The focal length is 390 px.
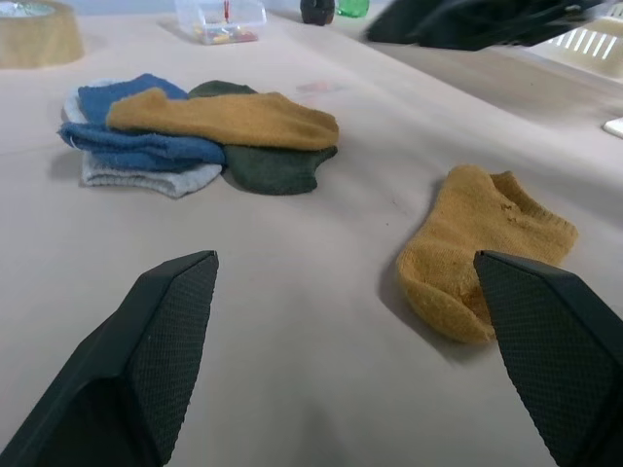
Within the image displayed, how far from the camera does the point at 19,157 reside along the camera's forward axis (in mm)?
266

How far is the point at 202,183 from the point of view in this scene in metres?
0.254

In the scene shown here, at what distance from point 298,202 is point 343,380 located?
12.8cm

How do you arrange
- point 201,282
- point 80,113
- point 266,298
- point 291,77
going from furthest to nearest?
point 291,77, point 80,113, point 266,298, point 201,282

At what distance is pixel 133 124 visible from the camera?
24.7cm

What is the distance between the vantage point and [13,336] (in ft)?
0.521

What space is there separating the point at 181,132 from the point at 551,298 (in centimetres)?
24.5

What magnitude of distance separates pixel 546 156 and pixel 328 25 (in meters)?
0.483

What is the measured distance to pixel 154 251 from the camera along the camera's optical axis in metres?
0.205

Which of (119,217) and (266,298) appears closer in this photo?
(266,298)

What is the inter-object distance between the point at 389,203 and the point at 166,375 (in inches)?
8.27

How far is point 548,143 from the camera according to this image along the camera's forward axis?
359 mm

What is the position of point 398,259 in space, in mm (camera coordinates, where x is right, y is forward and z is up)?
(46, 205, -12)

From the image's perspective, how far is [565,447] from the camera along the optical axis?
6.8 centimetres

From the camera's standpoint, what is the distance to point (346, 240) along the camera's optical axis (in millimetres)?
224

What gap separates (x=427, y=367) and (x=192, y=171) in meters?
0.187

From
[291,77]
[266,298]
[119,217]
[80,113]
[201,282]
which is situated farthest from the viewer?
[291,77]

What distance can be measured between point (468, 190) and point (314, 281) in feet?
0.455

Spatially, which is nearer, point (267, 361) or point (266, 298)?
point (267, 361)

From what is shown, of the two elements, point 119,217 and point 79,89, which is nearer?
point 119,217

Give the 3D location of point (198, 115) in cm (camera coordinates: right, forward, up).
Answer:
(-8.3, 27.7, 8.9)

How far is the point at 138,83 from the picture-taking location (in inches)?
13.62

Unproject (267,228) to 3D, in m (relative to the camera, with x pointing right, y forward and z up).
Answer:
(-0.027, 0.228, 0.005)
